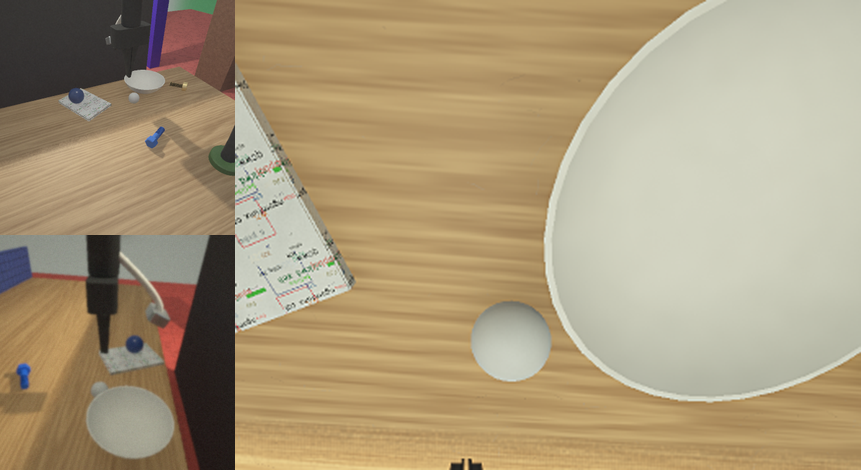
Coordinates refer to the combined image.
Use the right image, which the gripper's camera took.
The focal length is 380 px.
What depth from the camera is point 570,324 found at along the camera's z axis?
0.176 metres

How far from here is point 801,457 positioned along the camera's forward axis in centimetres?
29.2

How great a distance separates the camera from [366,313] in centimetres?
20.2

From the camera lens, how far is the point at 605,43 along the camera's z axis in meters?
0.195

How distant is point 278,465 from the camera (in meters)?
0.216

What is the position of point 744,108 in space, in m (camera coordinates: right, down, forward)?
(0.083, -0.052, 0.210)

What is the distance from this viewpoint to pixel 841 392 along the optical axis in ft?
0.916

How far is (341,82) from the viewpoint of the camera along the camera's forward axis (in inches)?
6.81

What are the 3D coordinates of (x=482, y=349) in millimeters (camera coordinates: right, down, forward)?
(-34, 59, 183)

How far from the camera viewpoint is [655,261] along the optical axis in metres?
0.224

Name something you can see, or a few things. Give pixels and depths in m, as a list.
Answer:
- ball [510, 341]: 0.180 m
- bowl [773, 181]: 0.224 m
